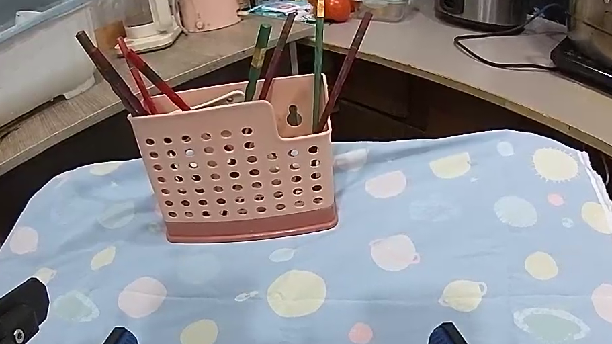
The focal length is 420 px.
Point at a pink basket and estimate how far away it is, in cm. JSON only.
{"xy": [238, 170], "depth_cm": 38.8}
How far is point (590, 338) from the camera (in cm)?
27.7
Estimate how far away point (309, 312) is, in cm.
35.7
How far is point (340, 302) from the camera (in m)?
0.360
